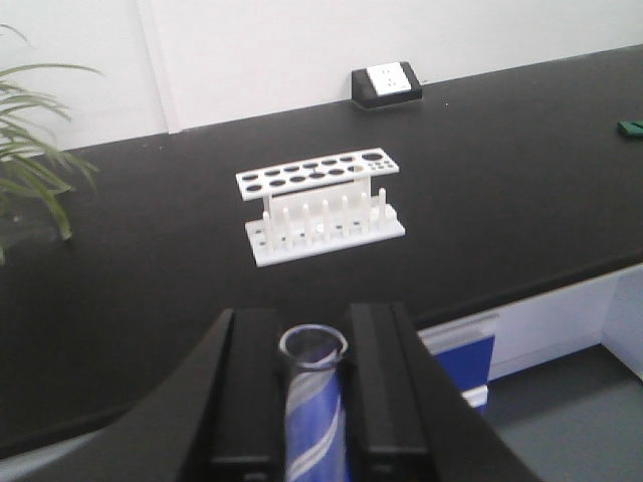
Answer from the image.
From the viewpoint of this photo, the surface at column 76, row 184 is 93.0 centimetres away.
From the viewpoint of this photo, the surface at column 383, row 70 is 118.2 centimetres away.
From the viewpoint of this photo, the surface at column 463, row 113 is 108.2 centimetres away.
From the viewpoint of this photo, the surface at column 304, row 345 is 11.5 centimetres away.
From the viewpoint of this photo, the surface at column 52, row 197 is 79.7 centimetres away.
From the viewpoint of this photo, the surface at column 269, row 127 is 110.1 centimetres away.
